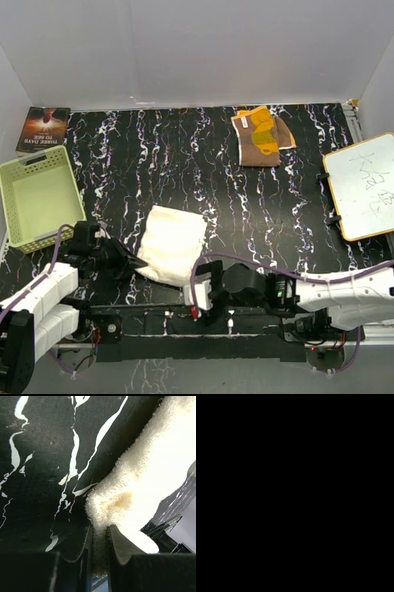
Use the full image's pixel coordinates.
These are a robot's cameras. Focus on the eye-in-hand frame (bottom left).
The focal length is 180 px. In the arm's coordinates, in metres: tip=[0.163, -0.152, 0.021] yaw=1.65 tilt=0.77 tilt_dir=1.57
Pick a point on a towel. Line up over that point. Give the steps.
Towel: at (161, 465)
Going straight down, the gripper lands at: (94, 512)
Error right in the picture ≈ 0.044 m
Error up in the picture ≈ 0.042 m
Picture right, in the arm's axes = (cos(yaw), sin(yaw)) = (cos(1.65), sin(1.65)) = (-0.079, 0.997)
Picture up, in the arm's axes = (-sin(yaw), cos(yaw)) = (-0.997, -0.079)
Move = error right · picture right + error up · picture up = 0.044 · (-0.079, 0.997) + 0.042 · (-0.997, -0.079) = (-0.045, 0.041) m
Target = tip + move = (0.163, -0.152) + (-0.045, 0.041) = (0.118, -0.111) m
Distance to move = √((-0.045)² + 0.041²) = 0.061 m
Lined up before the move (within 0.02 m)? 0.061 ≥ 0.02, so no
